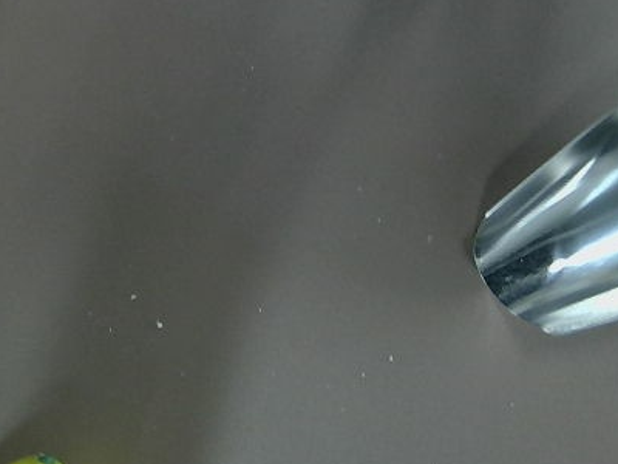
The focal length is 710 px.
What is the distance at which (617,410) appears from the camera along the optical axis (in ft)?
1.223

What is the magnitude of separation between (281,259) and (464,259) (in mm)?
93

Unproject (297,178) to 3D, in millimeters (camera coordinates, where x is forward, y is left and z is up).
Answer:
(365, 6, 27)

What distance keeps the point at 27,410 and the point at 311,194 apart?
182 millimetres

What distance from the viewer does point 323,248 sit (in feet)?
1.202

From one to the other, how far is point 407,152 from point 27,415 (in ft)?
0.774

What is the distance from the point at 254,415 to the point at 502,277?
143 millimetres

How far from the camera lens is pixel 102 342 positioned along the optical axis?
36.7 cm

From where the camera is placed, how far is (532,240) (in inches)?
13.82

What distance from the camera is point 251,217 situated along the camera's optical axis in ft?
1.198

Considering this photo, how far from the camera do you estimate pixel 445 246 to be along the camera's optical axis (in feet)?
1.205

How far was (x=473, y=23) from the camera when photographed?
362 millimetres

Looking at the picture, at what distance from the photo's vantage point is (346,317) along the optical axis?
36.8cm

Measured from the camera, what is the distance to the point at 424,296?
368mm

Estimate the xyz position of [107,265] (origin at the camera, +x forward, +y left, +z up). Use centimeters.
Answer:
(36.5, 10.3, -1.7)

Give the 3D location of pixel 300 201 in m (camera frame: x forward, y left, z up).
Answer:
(0.365, 0.004, 0.015)

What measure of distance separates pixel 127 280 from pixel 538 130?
0.734ft

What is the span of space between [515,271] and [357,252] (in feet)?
0.256
